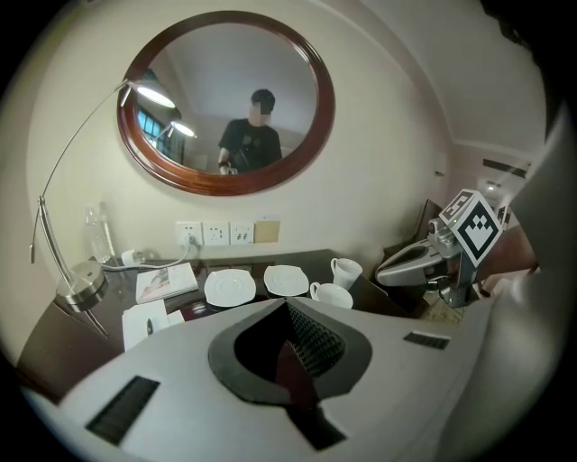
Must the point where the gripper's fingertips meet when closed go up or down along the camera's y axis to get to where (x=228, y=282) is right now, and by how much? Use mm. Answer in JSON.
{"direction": "down", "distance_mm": 108}

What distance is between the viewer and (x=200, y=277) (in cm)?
37.5

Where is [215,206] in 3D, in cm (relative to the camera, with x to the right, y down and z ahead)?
(-24.6, -7.6, 43.3)

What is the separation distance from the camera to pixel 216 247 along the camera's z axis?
1.576ft

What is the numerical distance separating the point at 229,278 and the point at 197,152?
0.400 meters

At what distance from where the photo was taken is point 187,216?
40.3 centimetres

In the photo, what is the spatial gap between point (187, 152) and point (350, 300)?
0.599 meters

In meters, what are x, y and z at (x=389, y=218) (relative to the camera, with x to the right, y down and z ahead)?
(0.813, -0.074, 0.918)

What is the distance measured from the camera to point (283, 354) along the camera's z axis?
214 millimetres

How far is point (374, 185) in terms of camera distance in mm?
714

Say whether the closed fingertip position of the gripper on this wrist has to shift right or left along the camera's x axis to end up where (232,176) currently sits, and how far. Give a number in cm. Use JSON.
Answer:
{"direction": "left", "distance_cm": 18.3}

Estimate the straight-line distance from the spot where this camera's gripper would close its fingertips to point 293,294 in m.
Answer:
0.289

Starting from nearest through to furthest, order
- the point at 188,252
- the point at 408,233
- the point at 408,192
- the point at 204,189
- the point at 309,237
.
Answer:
the point at 204,189 < the point at 188,252 < the point at 309,237 < the point at 408,192 < the point at 408,233

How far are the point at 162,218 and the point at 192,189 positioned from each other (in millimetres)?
156

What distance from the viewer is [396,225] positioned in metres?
1.003

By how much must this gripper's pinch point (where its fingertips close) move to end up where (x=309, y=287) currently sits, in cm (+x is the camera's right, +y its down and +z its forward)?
(6.7, 13.8, 30.4)

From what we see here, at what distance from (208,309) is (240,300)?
0.082 metres

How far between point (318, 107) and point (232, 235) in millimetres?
609

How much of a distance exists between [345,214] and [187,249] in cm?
73.1

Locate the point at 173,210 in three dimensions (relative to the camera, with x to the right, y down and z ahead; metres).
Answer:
(-0.379, -0.059, 0.378)

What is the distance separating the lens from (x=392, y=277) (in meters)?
0.159

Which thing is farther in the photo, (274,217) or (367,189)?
(367,189)

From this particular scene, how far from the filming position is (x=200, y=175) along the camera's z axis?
363 millimetres

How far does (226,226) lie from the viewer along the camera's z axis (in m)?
0.467

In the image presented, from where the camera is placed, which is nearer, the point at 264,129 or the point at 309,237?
the point at 264,129

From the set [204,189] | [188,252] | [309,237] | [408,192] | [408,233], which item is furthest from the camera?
[408,233]

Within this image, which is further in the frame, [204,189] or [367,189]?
[367,189]
